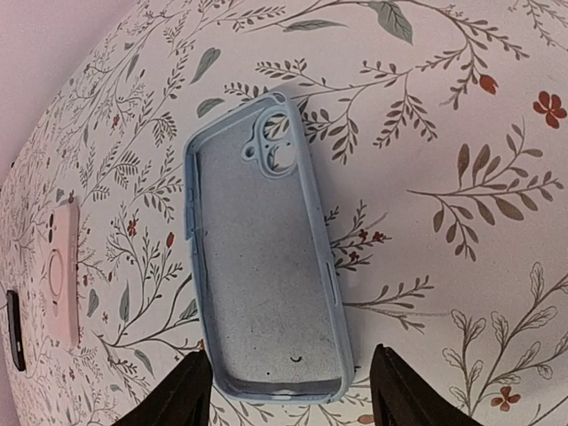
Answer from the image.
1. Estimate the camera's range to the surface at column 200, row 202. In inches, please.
Around 6.6 inches.
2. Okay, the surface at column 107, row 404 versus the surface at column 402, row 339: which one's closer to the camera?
The surface at column 402, row 339.
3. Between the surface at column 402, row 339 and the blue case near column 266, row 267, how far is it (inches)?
Around 2.8 inches.
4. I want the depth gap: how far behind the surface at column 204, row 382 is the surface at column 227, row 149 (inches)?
Around 2.9 inches.
